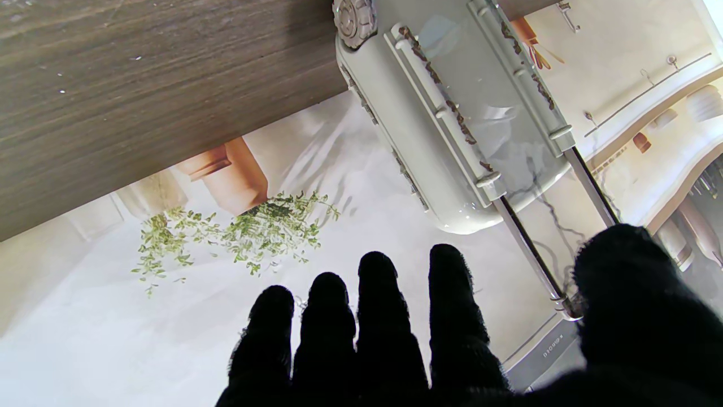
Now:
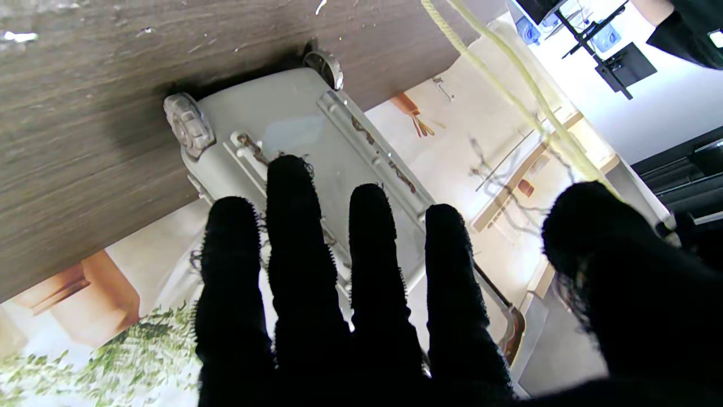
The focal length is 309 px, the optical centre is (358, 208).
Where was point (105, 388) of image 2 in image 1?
[242, 247]
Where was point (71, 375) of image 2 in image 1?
[218, 232]
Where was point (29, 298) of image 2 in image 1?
[188, 167]
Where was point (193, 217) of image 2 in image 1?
[312, 120]
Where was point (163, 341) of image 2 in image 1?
[285, 220]
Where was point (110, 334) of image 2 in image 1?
[246, 207]
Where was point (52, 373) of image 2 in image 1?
[205, 228]
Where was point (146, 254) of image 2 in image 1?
[274, 146]
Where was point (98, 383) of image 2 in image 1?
[237, 242]
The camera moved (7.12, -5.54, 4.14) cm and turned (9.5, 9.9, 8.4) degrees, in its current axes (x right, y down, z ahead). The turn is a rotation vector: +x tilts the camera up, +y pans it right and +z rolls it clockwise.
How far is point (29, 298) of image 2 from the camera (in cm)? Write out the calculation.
Same point in image 1: (188, 167)
Lens distortion: too large to triangulate
Estimated depth ~ 36.7 cm
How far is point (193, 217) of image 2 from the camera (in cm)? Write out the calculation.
Same point in image 1: (312, 120)
Lens distortion: small
With the camera's turn undone = (312, 120) rotated by (-9.5, -9.9, -8.4) degrees = (249, 182)
Parallax in x = 249 - 193 = 56 px
Pixels from centre = 249 - 358 = -109 px
Depth = (focal length * move right - pixels from centre * move ahead) / parallax = (309 * 7.12 - (-109) * 4.14) / 56 = (2200.08 - (-451.26)) / 56 = 2651.34 / 56 = 47.3 cm
